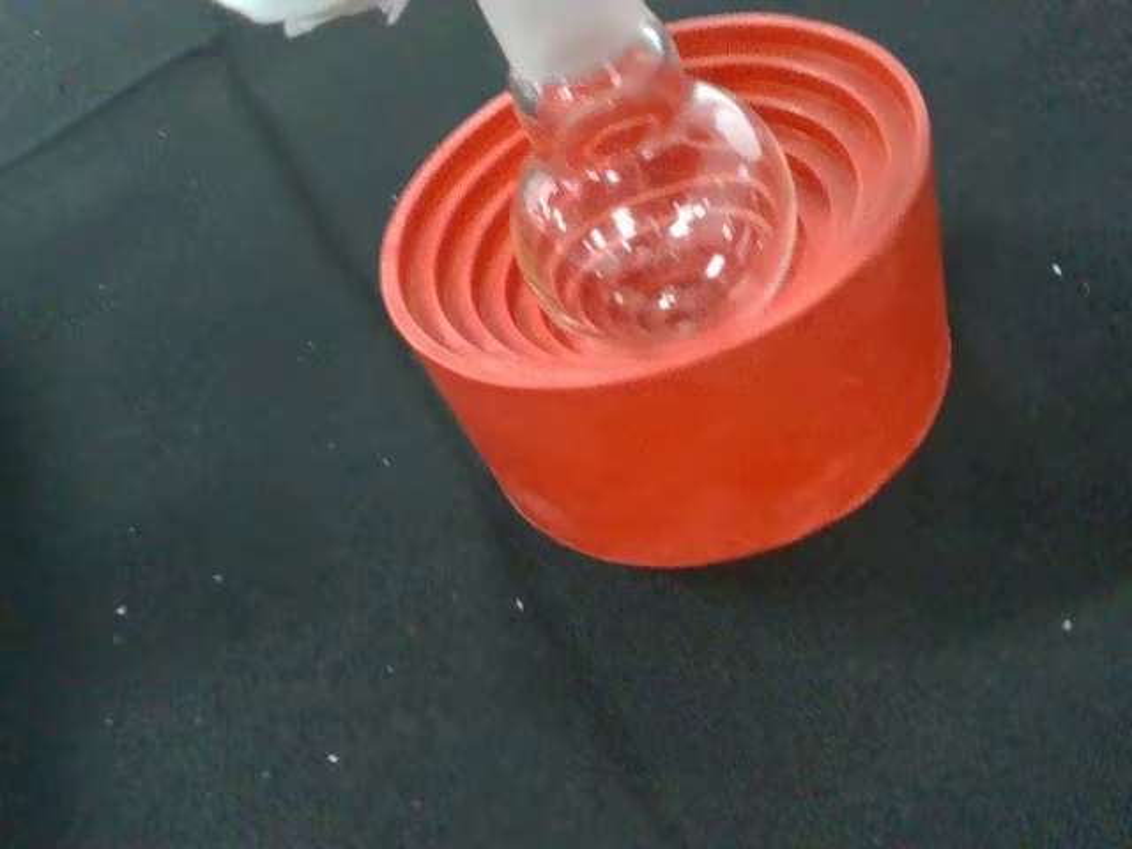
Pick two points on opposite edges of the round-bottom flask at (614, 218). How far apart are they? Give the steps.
Physical size ≈ 4.8 cm
Edges: (524, 276), (763, 125)
Size in pixels = √((763 − 524)² + (276 − 125)²) = 283 px
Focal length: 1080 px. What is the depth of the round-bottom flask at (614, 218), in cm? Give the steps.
Distance from the camera = focal length × physical size / size in pixels = 1080 × 4.8 / 283 = 18.3 cm
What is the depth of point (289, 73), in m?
0.368
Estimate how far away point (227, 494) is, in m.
0.241
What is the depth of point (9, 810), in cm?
20.3
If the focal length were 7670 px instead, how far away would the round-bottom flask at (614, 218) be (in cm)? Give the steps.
Distance from the camera = focal length × physical size / size in pixels = 7670 × 4.8 / 283 = 130.1 cm
